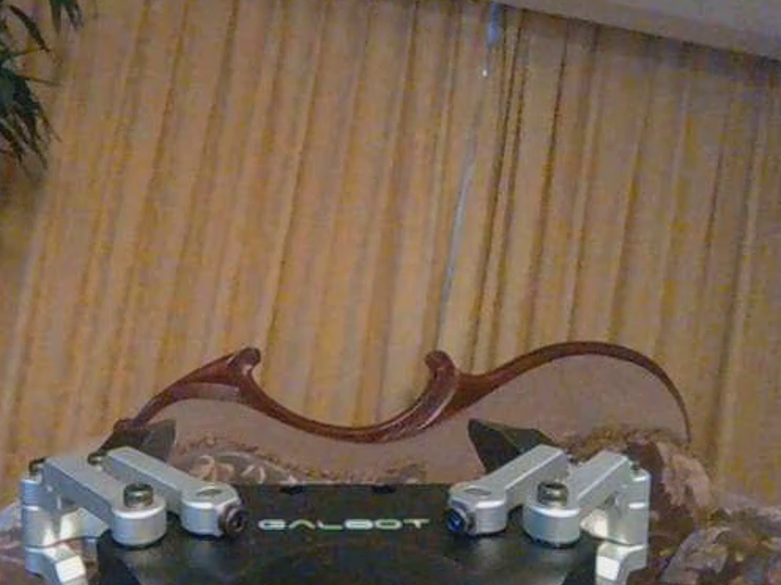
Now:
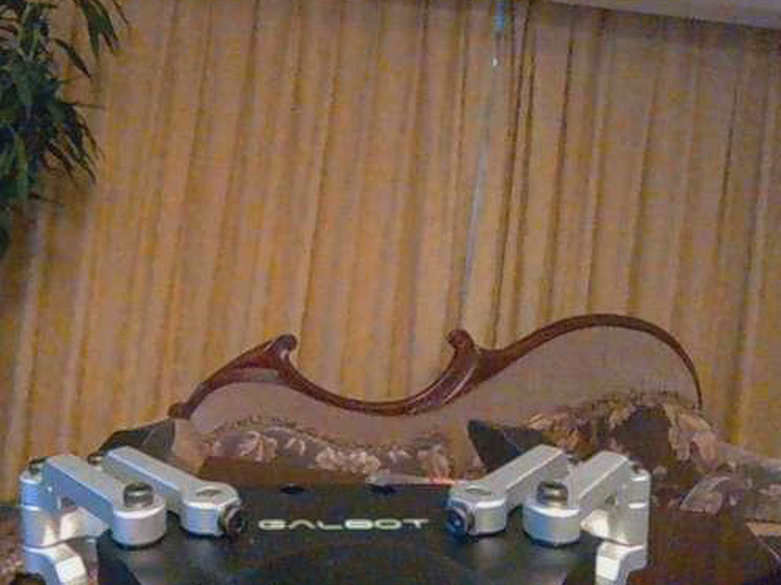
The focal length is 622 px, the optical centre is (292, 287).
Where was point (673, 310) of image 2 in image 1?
[656, 342]
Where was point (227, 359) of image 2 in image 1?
[185, 371]
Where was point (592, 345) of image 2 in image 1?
[580, 375]
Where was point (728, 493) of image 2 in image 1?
[731, 546]
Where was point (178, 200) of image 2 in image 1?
[140, 196]
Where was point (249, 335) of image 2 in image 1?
[210, 347]
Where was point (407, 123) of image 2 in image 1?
[390, 129]
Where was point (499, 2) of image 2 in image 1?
[493, 10]
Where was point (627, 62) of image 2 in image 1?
[619, 81]
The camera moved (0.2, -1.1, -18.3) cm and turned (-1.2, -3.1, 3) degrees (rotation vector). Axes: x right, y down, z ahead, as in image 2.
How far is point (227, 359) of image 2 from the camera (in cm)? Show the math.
In image 1: (185, 371)
Lens distortion: small
With the camera's turn undone = (185, 371) rotated by (1.2, 3.1, -3) degrees = (224, 362)
Disparity in x = 224 - 227 = -3 px, too small to triangulate
Depth by eye ≈ 247.0 cm
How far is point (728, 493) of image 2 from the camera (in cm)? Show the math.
In image 1: (731, 546)
Lens distortion: small
With the camera's turn undone = (731, 546) rotated by (1.2, 3.1, -3) degrees = (793, 516)
Disparity in x = 793 - 728 = 65 px
Pixels from centre = 793 - 292 = 501 px
Depth = (focal length · move right - pixels from centre · move ahead) / disparity = (622 · 0.2 - 501 · (-18.3)) / 65 = (124.4 - (-9168.3)) / 65 = 9292.7 / 65 = 143.0 cm
